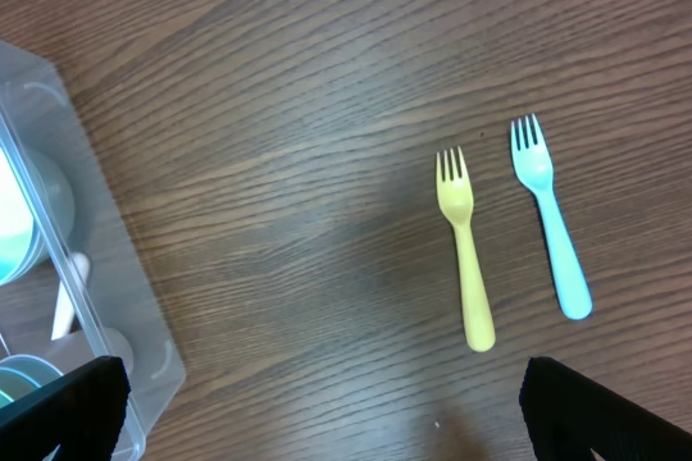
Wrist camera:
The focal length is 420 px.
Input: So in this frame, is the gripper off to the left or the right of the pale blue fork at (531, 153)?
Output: Left
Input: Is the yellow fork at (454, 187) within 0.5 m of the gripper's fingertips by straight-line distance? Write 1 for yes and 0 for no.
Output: 1
